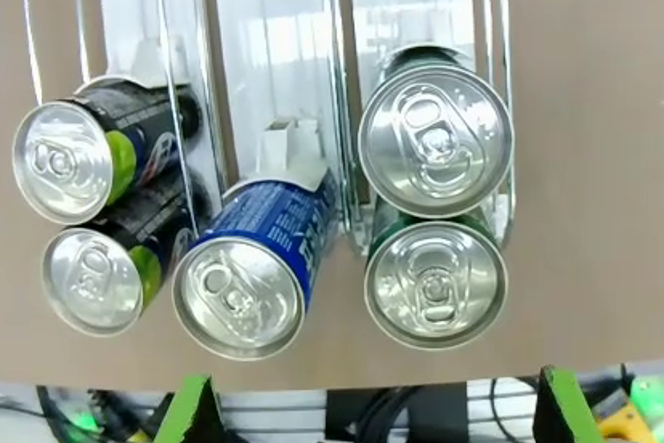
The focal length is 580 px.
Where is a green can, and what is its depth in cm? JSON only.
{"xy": [433, 272], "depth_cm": 20.3}
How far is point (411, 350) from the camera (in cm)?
37.8
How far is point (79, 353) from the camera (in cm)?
38.6
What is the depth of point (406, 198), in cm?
19.5
